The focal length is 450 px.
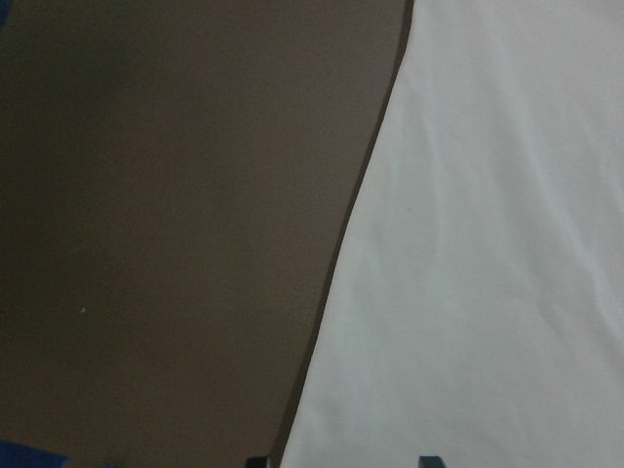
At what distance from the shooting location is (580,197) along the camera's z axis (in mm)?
232

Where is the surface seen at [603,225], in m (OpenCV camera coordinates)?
(0.149, -0.006, 0.232)

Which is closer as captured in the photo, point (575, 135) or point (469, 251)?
point (469, 251)

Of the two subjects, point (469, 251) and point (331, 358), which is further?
point (469, 251)

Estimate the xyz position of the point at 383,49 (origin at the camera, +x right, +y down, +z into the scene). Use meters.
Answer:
(0.035, -0.092, 0.222)

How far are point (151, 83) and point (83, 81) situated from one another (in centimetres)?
2.7

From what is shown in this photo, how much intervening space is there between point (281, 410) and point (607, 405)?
157mm

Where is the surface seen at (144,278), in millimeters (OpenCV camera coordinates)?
(-67, 17, 181)

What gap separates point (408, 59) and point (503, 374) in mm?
156

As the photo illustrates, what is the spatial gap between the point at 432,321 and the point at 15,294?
17.0cm

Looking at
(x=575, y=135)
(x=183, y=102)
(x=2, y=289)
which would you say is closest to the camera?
(x=2, y=289)

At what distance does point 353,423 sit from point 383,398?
17 millimetres

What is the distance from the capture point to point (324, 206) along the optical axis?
7.97 inches

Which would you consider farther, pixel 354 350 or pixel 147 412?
pixel 354 350

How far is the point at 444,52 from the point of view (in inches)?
8.99

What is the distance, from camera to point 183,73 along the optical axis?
19.8 centimetres

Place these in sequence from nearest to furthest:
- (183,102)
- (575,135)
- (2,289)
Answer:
1. (2,289)
2. (183,102)
3. (575,135)

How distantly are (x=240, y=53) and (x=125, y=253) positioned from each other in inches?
4.02

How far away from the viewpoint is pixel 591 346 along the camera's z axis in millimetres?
219

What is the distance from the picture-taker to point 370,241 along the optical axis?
0.668 feet

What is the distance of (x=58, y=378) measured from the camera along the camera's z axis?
0.17 meters

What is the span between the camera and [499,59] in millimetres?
235

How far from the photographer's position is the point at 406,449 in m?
0.19
